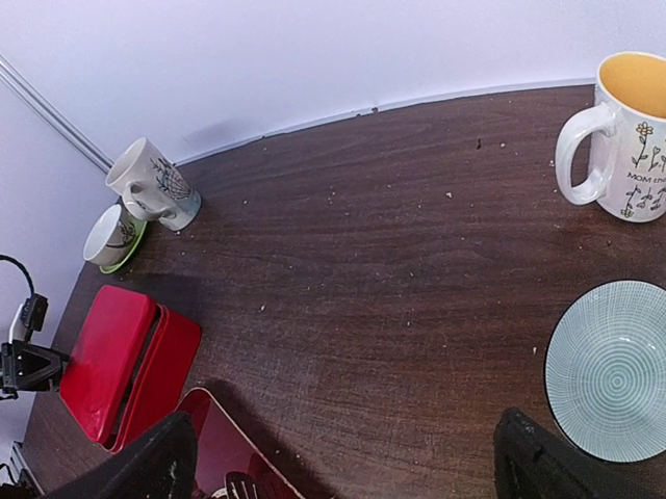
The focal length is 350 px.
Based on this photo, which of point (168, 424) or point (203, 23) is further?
point (203, 23)

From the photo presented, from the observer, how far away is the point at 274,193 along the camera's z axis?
463mm

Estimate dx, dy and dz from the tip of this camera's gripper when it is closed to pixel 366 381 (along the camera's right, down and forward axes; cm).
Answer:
(2.2, 5.6, 18.4)

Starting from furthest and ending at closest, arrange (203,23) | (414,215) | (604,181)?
(203,23) → (414,215) → (604,181)

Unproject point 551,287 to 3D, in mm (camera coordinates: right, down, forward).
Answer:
(170, 32, 246)

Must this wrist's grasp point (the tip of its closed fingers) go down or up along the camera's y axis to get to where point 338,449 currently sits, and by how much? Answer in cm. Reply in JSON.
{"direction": "down", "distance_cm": 10.9}

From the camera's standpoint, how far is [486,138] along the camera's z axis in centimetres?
35.4

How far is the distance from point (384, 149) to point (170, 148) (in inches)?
19.68

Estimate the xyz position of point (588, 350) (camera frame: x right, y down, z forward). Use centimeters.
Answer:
(16.8, 7.0, 18.9)

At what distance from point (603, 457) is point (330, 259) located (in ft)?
0.96

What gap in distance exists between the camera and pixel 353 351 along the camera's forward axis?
29.5cm

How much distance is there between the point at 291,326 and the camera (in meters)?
0.34

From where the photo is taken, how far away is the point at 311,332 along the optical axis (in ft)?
1.06

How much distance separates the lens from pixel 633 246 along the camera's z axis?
0.22 metres

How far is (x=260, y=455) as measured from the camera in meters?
0.26

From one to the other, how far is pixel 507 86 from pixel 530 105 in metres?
0.05

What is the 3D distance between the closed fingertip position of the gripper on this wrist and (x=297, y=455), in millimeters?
214

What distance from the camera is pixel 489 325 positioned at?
0.836 feet

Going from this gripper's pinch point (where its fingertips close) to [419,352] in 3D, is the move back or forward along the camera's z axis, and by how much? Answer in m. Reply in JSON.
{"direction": "forward", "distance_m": 0.178}

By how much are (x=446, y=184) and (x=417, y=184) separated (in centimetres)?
3.2

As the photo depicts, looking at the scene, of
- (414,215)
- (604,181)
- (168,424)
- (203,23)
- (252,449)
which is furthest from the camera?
(203,23)

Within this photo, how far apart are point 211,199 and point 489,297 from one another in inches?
17.02

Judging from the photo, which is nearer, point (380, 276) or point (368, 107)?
point (380, 276)

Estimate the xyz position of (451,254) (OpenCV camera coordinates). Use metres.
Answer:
(0.100, 0.006, 0.304)

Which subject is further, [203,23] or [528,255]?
[203,23]

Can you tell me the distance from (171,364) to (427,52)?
48.0cm

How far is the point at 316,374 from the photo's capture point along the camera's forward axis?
0.978ft
